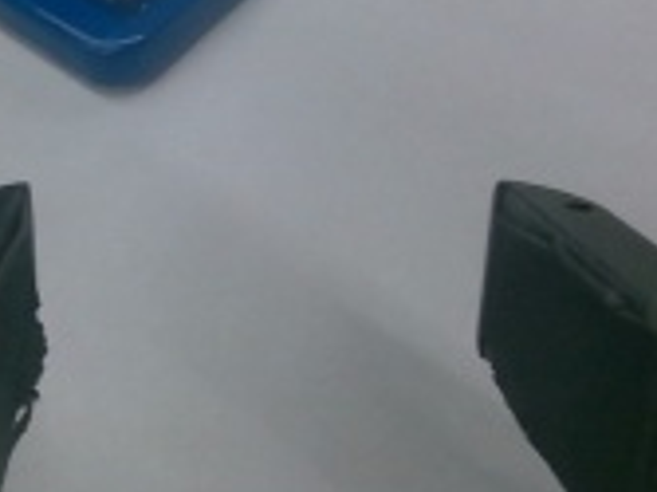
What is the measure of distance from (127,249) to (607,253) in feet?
0.276

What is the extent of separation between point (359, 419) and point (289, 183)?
0.042m

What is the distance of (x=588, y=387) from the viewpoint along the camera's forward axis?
3.31 inches

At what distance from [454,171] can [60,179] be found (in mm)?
69

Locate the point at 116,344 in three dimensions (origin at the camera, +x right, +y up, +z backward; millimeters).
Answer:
(-35, -16, -137)

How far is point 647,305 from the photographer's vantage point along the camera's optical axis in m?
0.077

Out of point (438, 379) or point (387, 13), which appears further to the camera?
point (387, 13)

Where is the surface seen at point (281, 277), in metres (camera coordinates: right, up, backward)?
(-0.008, -0.005, -0.142)

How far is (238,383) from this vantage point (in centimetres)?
13.4

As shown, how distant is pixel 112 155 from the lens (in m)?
0.152

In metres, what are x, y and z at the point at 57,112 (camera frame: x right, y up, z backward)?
(-0.052, 0.025, -0.156)

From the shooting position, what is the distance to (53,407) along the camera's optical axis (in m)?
0.132

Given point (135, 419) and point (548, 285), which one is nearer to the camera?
point (548, 285)

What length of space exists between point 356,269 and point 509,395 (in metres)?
0.049

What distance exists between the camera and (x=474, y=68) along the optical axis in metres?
0.161

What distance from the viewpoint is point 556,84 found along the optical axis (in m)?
0.160

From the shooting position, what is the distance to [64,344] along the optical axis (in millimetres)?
136

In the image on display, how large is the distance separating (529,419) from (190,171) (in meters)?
0.078

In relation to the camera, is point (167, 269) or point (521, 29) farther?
point (521, 29)

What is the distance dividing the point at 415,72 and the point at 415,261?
1.50 inches

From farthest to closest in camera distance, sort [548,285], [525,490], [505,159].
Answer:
[505,159]
[525,490]
[548,285]

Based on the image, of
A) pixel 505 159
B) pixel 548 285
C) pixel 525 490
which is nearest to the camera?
pixel 548 285

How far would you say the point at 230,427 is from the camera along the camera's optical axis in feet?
0.432
